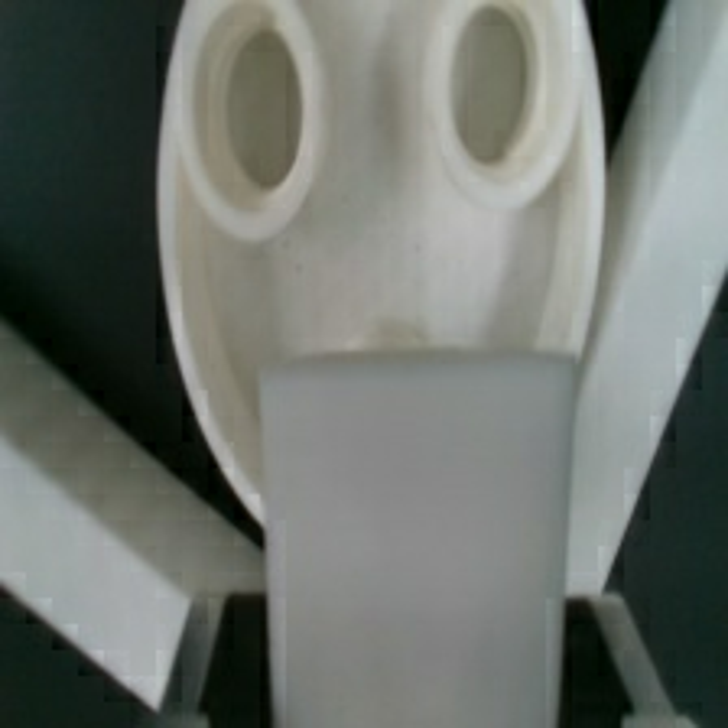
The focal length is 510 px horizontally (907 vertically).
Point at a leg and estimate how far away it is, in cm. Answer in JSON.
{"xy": [417, 537], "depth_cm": 6.8}
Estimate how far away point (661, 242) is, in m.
0.117
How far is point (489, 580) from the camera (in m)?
0.068
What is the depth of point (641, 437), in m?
0.122
